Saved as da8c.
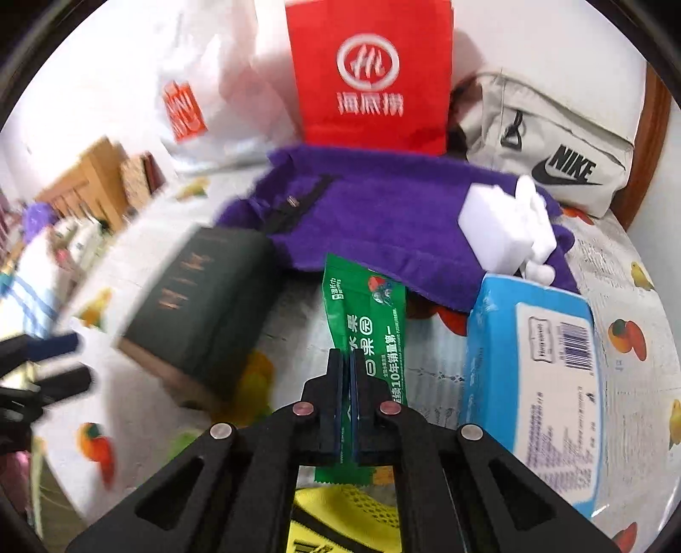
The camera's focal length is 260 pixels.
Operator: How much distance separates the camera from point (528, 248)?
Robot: about 178mm
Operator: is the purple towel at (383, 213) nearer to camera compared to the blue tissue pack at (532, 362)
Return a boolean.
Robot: false
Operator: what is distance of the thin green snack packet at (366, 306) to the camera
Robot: about 144mm
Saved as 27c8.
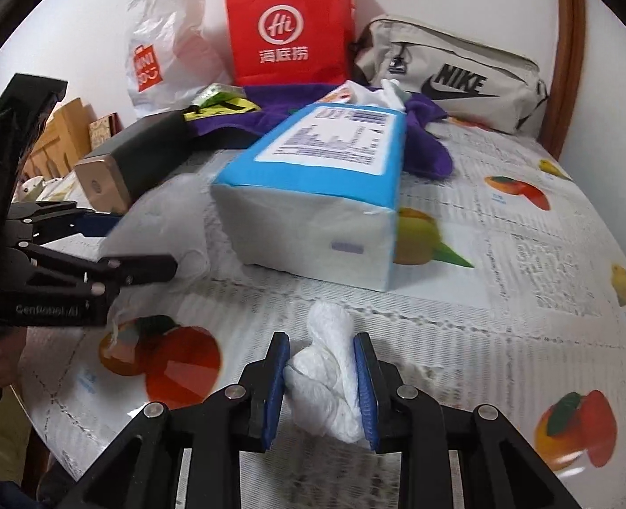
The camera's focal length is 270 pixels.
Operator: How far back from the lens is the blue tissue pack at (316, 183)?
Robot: about 113mm
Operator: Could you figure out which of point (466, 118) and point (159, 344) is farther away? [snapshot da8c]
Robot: point (466, 118)
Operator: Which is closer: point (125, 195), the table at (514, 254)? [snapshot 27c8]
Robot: the table at (514, 254)
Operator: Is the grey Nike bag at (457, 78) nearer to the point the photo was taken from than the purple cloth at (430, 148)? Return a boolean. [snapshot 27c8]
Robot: false
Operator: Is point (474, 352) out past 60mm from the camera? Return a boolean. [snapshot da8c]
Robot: true
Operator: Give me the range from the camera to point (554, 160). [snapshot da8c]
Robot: about 255mm
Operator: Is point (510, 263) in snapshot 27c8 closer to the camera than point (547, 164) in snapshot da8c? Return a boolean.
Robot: true
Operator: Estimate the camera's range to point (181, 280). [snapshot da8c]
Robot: about 150mm
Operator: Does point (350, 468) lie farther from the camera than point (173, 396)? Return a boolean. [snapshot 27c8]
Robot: false
